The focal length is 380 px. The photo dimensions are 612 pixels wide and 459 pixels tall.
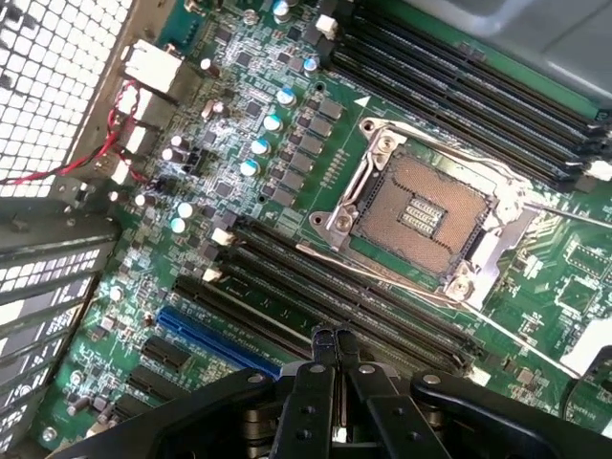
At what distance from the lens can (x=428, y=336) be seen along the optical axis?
0.201 meters

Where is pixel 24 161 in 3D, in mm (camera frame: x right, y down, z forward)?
(-115, -30, 152)

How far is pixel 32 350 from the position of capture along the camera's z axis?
0.632 ft

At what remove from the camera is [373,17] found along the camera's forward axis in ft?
0.617

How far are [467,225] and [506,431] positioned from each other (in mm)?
129

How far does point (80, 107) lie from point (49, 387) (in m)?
0.170

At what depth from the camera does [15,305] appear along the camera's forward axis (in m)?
0.162

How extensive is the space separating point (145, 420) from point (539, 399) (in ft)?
0.683

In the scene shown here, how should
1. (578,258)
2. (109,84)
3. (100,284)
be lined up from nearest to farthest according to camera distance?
1. (109,84)
2. (578,258)
3. (100,284)

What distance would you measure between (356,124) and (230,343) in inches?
5.43

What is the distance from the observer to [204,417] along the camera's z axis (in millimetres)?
85

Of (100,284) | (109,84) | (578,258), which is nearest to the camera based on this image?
(109,84)

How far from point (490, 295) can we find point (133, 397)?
0.211 meters

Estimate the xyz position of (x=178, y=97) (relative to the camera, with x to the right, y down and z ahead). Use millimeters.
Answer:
(-64, -69, 189)

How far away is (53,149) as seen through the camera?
16.4 cm

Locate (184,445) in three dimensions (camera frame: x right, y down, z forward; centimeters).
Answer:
(-2.6, 4.6, 8.1)

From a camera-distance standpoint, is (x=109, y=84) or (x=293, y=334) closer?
(x=109, y=84)

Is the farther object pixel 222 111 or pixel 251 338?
pixel 251 338

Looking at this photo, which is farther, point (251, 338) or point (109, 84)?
point (251, 338)

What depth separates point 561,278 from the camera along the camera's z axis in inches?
7.70

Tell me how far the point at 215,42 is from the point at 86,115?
7.7cm

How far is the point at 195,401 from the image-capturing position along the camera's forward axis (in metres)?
0.090

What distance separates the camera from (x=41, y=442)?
22.9 centimetres
